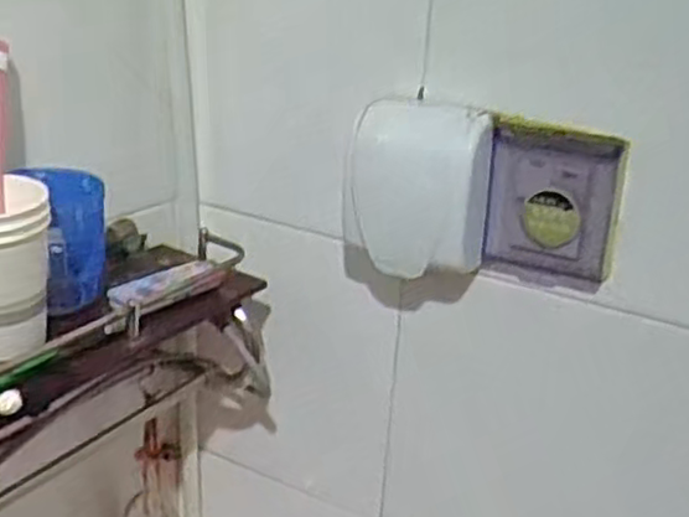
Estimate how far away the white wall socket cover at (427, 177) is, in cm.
60.8
